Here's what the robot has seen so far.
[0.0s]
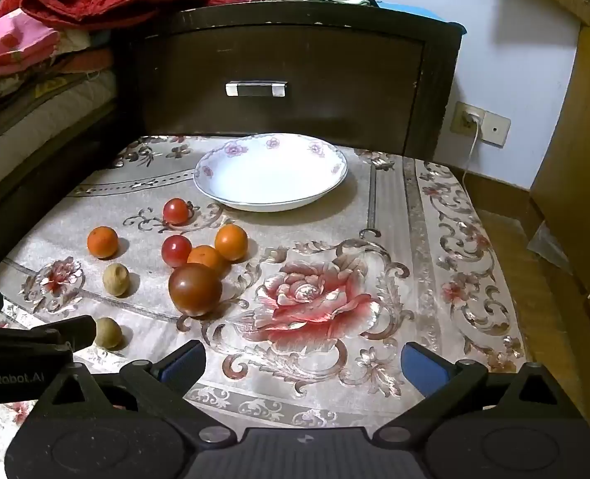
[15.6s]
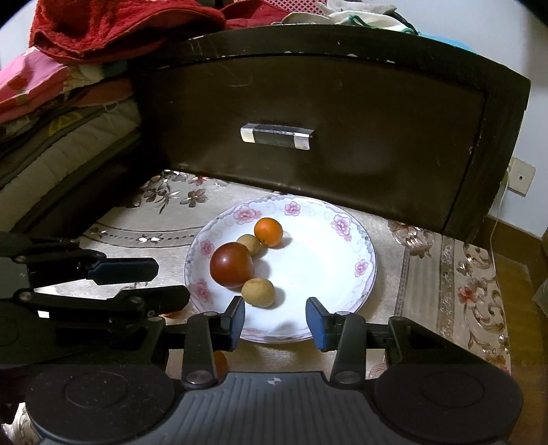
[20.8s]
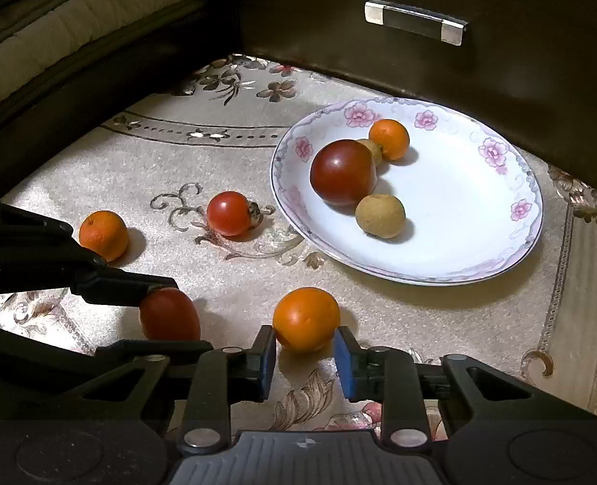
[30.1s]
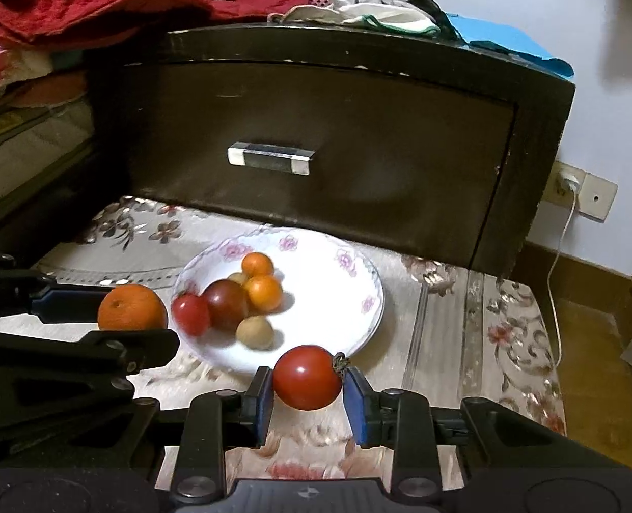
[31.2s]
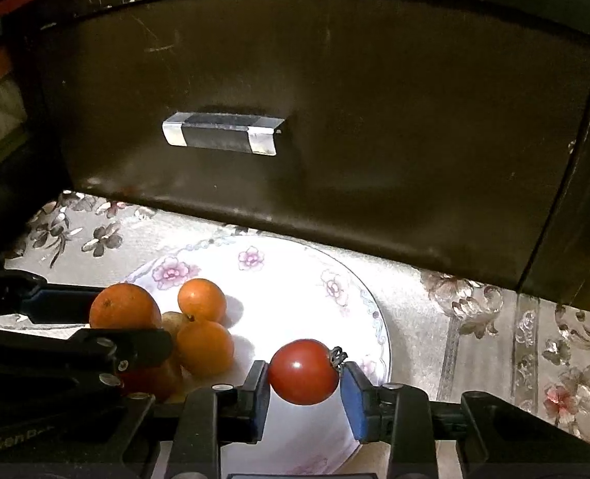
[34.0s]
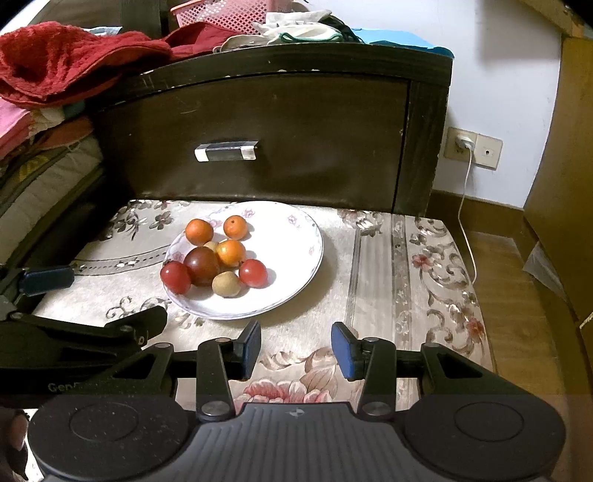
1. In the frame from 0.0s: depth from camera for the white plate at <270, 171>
Roughly 0.387 metres
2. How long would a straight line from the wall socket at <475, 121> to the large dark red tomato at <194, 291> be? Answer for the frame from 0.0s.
Roughly 0.807 metres
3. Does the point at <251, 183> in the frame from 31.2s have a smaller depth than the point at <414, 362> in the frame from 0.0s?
No
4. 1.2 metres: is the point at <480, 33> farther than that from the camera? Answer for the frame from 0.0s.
No
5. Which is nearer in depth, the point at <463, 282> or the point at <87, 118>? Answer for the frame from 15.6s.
The point at <463, 282>
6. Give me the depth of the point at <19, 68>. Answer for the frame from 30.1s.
Roughly 0.292 metres
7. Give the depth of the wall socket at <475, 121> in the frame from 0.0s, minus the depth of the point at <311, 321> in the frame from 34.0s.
0.422 metres
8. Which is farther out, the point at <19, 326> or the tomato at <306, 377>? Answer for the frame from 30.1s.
The point at <19, 326>
